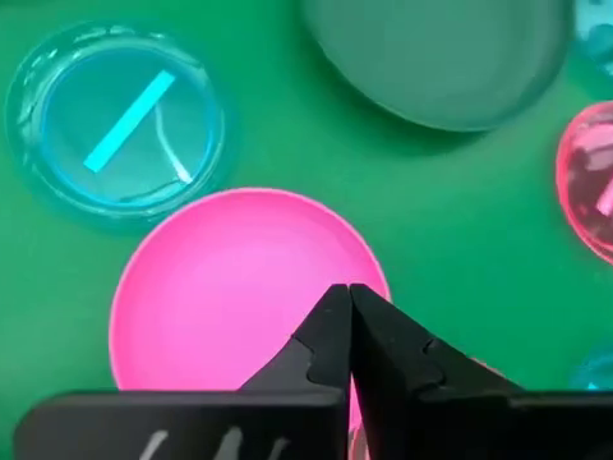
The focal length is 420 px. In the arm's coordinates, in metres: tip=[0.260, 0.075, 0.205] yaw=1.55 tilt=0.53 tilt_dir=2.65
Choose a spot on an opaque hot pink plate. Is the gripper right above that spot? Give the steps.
Opaque hot pink plate: at (234, 288)
Spot straight below the gripper: (250, 290)
Offset right in the image ≈ -0.012 m
Offset up in the image ≈ 0.003 m
Image right, in the arm's axes = (cos(yaw), sin(yaw)) = (cos(1.55), sin(1.55)) = (0.021, 1.000)
Image up, in the arm's axes = (-sin(yaw), cos(yaw)) = (-1.000, 0.021)
Move = offset right * image right + offset up * image up = -0.012 * (0.021, 1.000) + 0.003 * (-1.000, 0.021) = (-0.003, -0.012) m
New position = tip + move = (0.260, 0.075) + (-0.003, -0.012) = (0.257, 0.063) m
Length of the move = sqrt((-0.003)^2 + (-0.012)^2) = 0.012 m
Lined up (within 0.02 m)? 0.012 < 0.02, so yes
